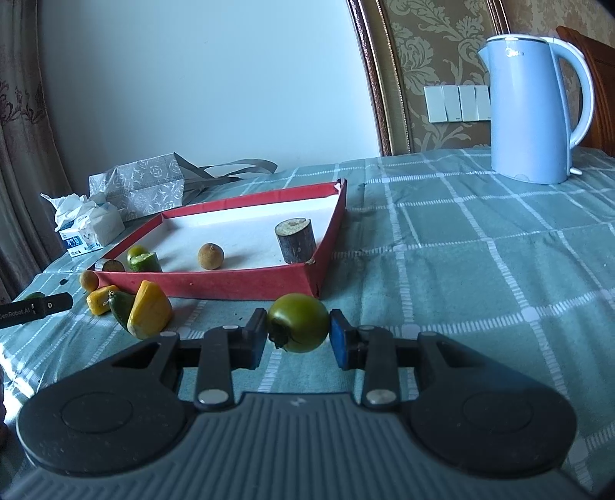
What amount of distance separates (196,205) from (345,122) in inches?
18.63

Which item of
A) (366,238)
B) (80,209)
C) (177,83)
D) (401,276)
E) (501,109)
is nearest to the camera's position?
(401,276)

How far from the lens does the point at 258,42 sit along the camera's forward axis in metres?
0.631

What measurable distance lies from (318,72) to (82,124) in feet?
3.035

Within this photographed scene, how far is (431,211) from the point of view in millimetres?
307

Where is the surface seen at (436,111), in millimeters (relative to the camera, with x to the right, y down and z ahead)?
(325, -311, 559)

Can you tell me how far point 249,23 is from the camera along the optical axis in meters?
0.605

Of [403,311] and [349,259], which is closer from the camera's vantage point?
[403,311]

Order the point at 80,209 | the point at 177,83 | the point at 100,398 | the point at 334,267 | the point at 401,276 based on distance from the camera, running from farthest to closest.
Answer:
1. the point at 177,83
2. the point at 80,209
3. the point at 334,267
4. the point at 401,276
5. the point at 100,398

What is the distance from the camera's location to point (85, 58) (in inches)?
27.25

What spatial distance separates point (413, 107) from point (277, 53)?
382 mm

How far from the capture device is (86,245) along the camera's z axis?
1.576 ft

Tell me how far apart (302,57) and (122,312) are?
71.2 centimetres

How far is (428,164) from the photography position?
46.3 centimetres

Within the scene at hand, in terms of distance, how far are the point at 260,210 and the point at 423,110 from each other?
46.7cm

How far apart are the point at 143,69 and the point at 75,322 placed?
835 mm

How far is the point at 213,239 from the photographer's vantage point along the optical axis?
0.372 m

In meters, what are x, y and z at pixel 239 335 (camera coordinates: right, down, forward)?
(-0.020, 0.031, 0.095)

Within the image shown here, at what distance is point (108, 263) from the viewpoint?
0.311 metres

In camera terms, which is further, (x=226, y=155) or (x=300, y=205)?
(x=226, y=155)

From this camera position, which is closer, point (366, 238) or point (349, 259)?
point (349, 259)

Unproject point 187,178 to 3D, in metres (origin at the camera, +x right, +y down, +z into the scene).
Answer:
(-0.232, -0.141, 0.569)

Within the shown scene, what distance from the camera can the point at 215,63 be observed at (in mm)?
676
